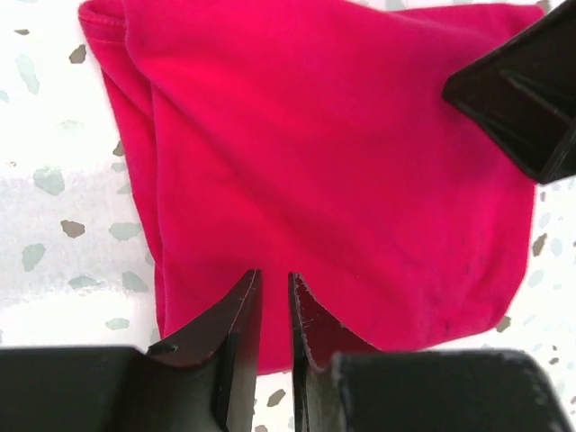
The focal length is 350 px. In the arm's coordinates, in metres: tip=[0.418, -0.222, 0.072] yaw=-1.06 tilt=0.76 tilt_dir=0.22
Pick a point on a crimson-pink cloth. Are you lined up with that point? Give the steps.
Crimson-pink cloth: pixel (294, 143)
Where the gripper would land if lowered vertically: (256, 255)
Offset right in the picture ≈ 0.018 m
Offset up in the picture ≈ 0.059 m
Picture right, in the arm's axes = (cos(yaw), sin(yaw)) = (cos(-1.06), sin(-1.06)) = (0.489, -0.872)
Picture up, in the arm's axes = (-sin(yaw), cos(yaw)) = (0.872, 0.489)
Move = offset right × picture right + offset up × picture up = 0.018 × (0.489, -0.872) + 0.059 × (0.872, 0.489) = (0.060, 0.013) m
Goal = tip + move = (0.418, -0.222) + (0.060, 0.013) = (0.478, -0.209) m
Distance to move = √(0.060² + 0.013²) = 0.061 m
Lined up (within 0.02 m)? 0.061 ≥ 0.02, so no
